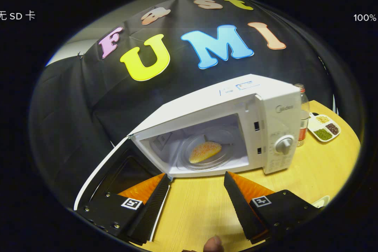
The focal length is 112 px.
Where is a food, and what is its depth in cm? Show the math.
Position in the image: (204, 151)
Edge pixels: (189, 160), (218, 143)
Size in the image = √((218 - 189)² + (160 - 143)²) = 34 px
Physical size ≈ 12.3 cm
Depth = focal length × physical size / size in the image = 112 × 12.3 / 34 = 40.5 cm
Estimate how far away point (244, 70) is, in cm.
48.5
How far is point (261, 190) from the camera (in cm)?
8.3
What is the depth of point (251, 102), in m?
0.172
